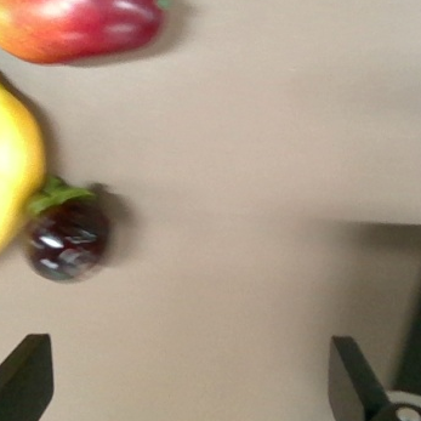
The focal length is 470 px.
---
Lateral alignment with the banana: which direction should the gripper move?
left

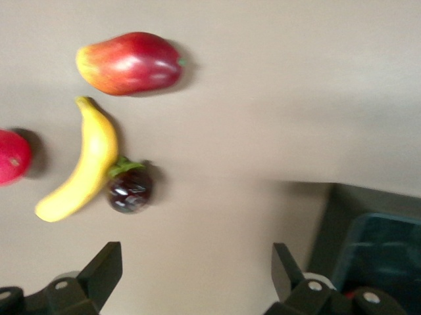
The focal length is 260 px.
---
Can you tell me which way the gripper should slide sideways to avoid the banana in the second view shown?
right

